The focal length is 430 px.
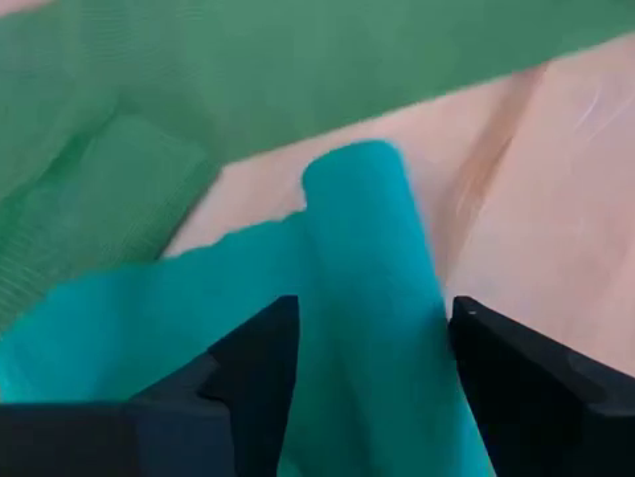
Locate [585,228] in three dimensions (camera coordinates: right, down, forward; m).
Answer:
(0.083, -0.003, 0.128)

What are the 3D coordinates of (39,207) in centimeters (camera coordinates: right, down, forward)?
(-10.2, -1.1, 16.2)

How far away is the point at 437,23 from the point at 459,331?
12.0cm

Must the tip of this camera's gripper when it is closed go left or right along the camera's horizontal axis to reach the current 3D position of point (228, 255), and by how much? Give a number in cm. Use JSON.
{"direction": "left", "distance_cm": 4.5}

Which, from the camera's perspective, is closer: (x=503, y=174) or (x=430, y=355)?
(x=430, y=355)

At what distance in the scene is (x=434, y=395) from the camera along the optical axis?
110 millimetres

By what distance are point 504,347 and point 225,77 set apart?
14.1 cm

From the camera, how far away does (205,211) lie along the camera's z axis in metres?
0.152

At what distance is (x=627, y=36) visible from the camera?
144mm

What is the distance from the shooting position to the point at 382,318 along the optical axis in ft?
0.384

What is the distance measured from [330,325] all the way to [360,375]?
0.056 ft

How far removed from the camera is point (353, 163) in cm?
13.1

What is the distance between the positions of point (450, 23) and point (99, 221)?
14.8 cm

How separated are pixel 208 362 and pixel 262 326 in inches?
0.66

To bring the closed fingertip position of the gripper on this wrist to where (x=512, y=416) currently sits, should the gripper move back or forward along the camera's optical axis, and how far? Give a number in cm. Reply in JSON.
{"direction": "back", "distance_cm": 3.4}

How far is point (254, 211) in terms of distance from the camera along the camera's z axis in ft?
0.487

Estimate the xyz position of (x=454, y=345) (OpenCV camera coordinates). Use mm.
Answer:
(33, 26, 102)

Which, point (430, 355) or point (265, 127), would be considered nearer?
point (430, 355)

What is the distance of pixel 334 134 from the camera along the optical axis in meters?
0.152

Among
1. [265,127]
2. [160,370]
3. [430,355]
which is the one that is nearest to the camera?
[430,355]

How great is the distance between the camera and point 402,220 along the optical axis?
0.126 m

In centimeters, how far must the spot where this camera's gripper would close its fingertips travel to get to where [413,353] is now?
1.6

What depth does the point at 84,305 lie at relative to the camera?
0.144 meters

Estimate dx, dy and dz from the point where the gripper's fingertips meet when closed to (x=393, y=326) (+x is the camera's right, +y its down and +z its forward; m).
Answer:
(0.005, 0.005, 0.007)

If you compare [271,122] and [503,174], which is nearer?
[503,174]

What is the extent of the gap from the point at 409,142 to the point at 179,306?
0.308 feet

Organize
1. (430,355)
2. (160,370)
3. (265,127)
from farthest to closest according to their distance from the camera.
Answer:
(265,127)
(160,370)
(430,355)
